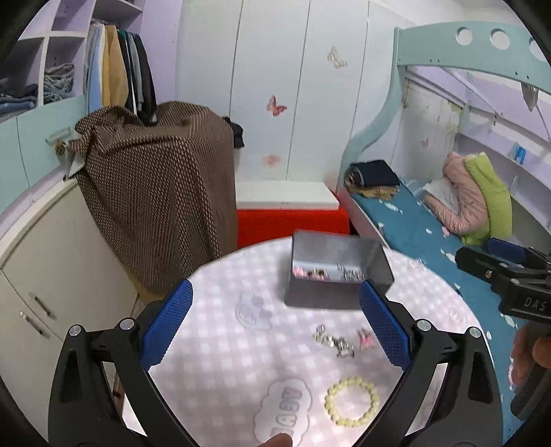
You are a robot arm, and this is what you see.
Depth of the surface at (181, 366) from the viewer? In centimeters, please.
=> 18.9
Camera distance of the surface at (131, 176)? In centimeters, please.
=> 53.3
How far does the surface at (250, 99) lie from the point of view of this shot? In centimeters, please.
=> 109.6
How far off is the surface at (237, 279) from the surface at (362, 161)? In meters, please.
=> 1.355
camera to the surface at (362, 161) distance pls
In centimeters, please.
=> 137.3
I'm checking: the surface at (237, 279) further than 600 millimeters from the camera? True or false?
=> False.
